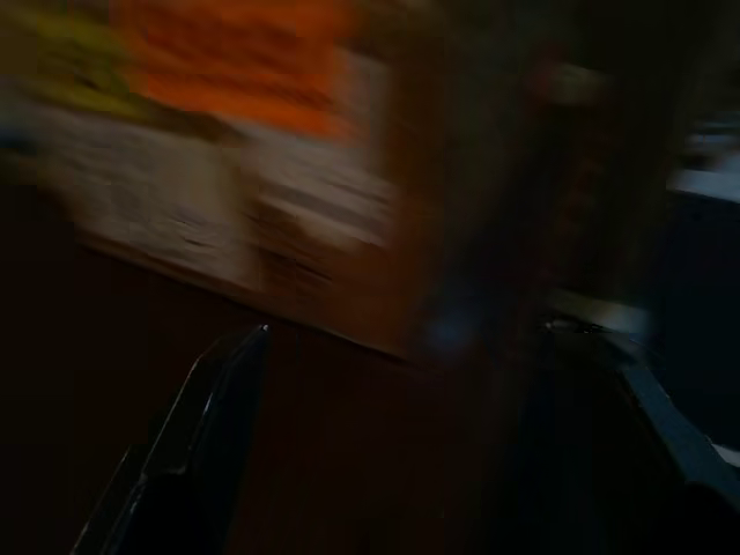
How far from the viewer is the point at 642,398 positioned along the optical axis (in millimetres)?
74

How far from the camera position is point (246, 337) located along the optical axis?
8.9 cm

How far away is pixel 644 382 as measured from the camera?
7.7 cm

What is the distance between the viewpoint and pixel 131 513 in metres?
0.059

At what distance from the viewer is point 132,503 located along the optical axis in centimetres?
6.0

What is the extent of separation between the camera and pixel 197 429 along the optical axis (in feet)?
0.231

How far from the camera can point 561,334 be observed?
96mm

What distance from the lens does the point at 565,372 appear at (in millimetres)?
92

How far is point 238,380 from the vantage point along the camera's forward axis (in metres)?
0.084
